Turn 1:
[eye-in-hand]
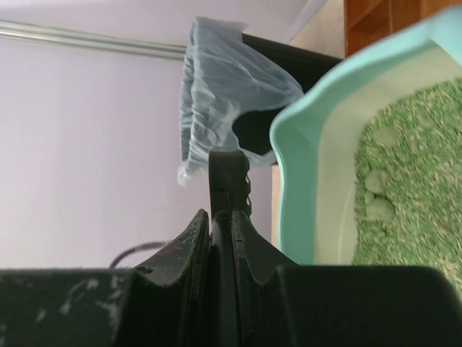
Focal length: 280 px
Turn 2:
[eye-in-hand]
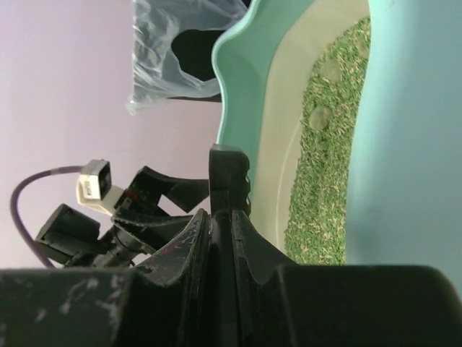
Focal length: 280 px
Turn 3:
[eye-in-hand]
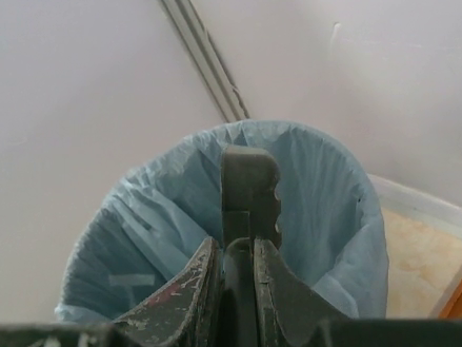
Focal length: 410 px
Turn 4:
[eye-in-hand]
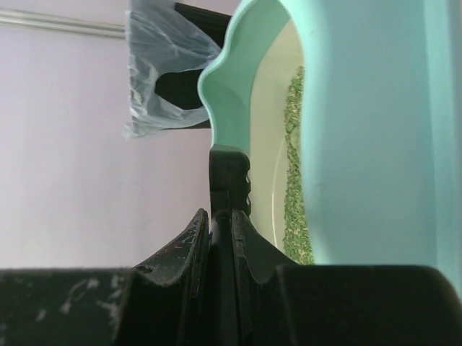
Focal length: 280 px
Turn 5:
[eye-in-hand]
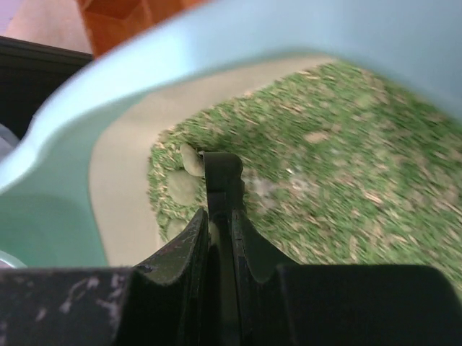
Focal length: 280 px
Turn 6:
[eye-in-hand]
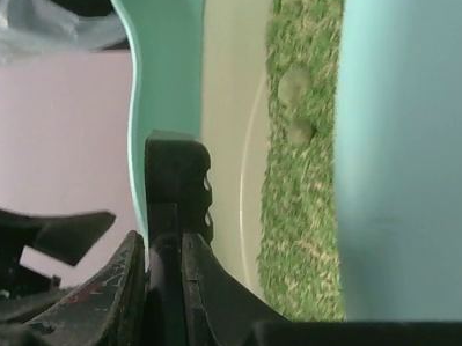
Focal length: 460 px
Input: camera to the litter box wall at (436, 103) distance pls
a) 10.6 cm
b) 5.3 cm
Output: a
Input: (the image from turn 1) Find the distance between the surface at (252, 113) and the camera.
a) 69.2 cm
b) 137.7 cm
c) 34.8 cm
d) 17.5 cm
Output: c
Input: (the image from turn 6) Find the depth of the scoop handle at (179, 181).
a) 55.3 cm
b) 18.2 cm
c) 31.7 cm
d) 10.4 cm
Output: b
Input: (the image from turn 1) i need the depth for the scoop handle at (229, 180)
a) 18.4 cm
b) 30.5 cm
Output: a
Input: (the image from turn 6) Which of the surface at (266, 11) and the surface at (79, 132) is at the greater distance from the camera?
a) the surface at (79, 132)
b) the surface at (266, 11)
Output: a
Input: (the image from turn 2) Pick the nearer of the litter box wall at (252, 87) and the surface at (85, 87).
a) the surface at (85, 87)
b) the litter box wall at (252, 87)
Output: b
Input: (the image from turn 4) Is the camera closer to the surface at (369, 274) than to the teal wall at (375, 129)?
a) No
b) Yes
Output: b
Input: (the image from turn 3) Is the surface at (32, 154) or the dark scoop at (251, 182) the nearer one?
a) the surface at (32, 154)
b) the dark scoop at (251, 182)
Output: b
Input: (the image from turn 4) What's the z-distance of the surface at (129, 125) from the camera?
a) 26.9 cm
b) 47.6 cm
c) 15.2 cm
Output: b
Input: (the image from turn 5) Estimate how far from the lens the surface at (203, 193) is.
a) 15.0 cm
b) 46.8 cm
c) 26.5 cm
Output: c
